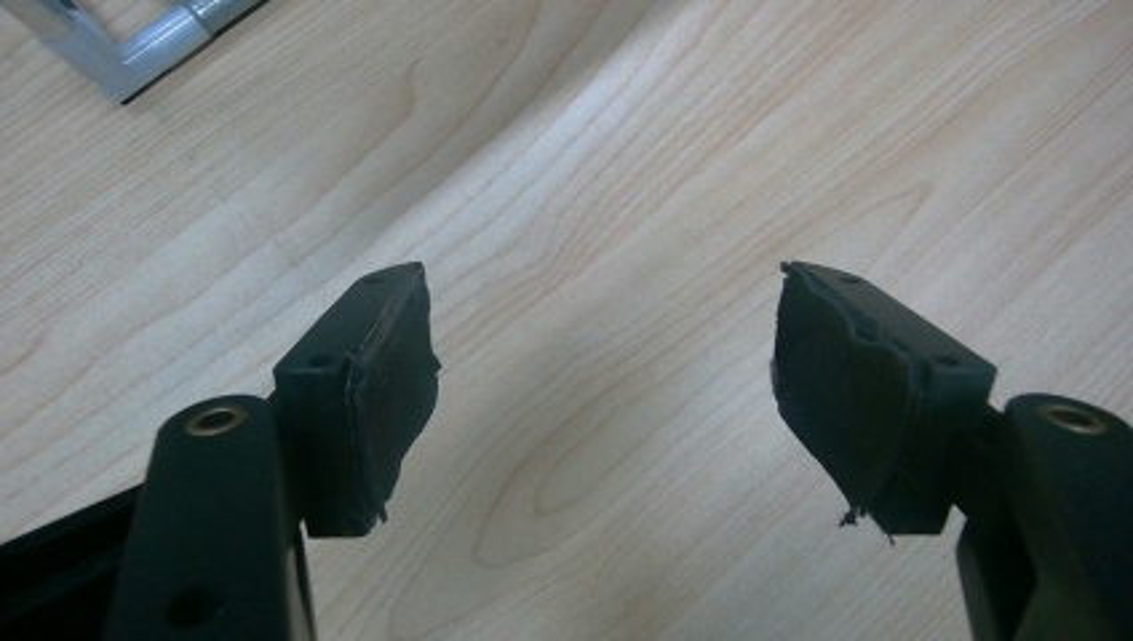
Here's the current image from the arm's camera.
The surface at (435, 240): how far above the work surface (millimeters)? 0 mm
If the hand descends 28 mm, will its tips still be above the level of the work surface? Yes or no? yes
